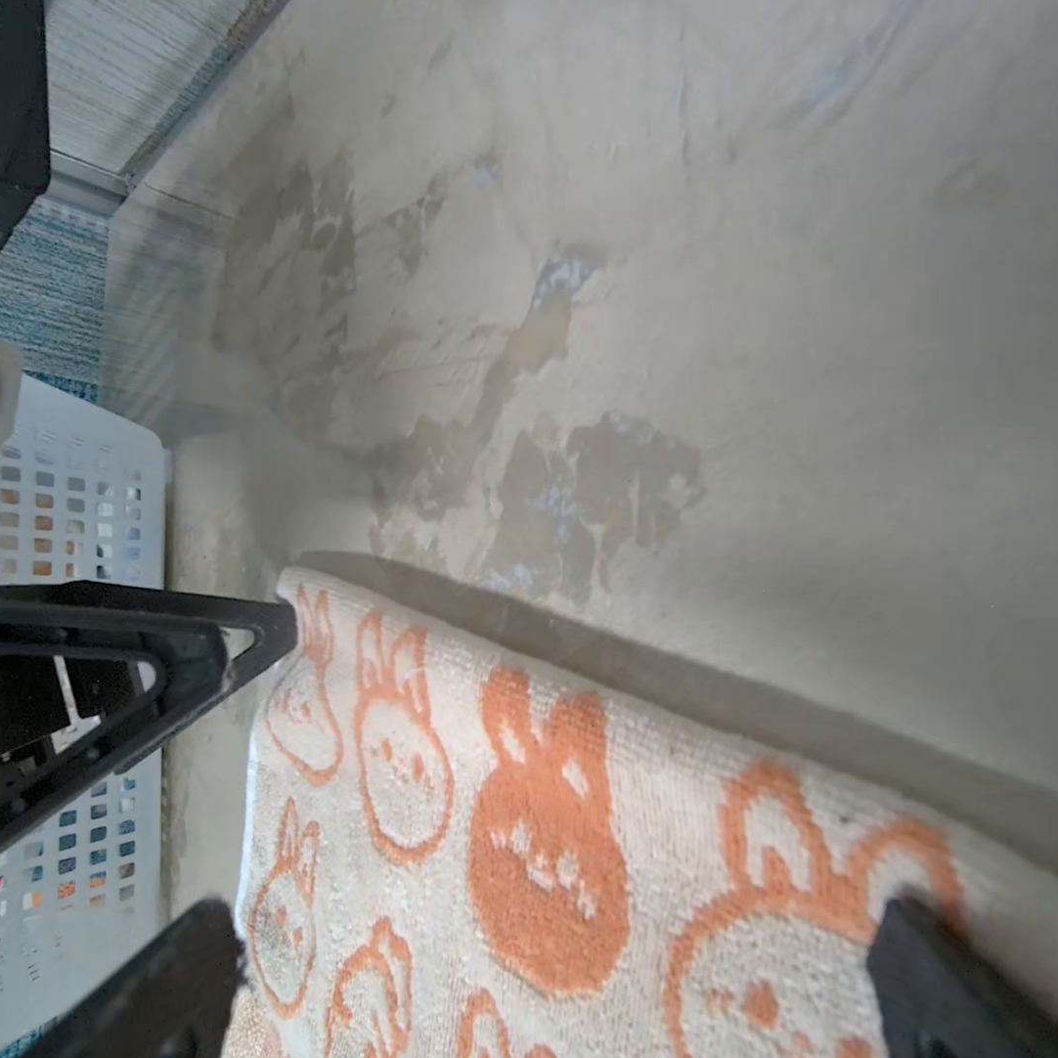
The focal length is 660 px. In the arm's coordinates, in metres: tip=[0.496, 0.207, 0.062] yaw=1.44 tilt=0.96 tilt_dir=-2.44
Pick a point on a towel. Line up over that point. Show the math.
Towel: pixel (557, 909)
Spot straight below the gripper: (711, 877)
Gap right in the picture ≈ -0.040 m
Gap up in the picture ≈ -0.014 m
Picture right, in the arm's axes = (cos(yaw), sin(yaw)) = (cos(1.44), sin(1.44)) = (0.130, 0.991)
Picture up, in the arm's axes = (-sin(yaw), cos(yaw)) = (-0.991, 0.130)
Move = gap right · picture right + gap up · picture up = -0.040 · (0.130, 0.991) + (-0.014) · (-0.991, 0.130) = (0.009, -0.041) m
New position = tip + move = (0.496, 0.207) + (0.009, -0.041) = (0.505, 0.166) m
Length of the move = √(0.009² + (-0.041)²) = 0.042 m
Already lined up (within 0.02 m)? 0.042 ≥ 0.02, so no
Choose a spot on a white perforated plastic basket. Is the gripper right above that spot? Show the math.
White perforated plastic basket: pixel (55, 506)
Spot straight below the gripper: (711, 877)
Gap right in the picture ≈ -0.341 m
Gap up in the picture ≈ 0.109 m
Picture right, in the arm's axes = (cos(yaw), sin(yaw)) = (cos(1.44), sin(1.44)) = (0.130, 0.991)
Picture up, in the arm's axes = (-sin(yaw), cos(yaw)) = (-0.991, 0.130)
Move = gap right · picture right + gap up · picture up = -0.341 · (0.130, 0.991) + 0.109 · (-0.991, 0.130) = (-0.152, -0.324) m
New position = tip + move = (0.496, 0.207) + (-0.152, -0.324) = (0.344, -0.117) m
Length of the move = √((-0.152)² + (-0.324)²) = 0.358 m
Lined up (within 0.02 m)? 0.358 ≥ 0.02, so no
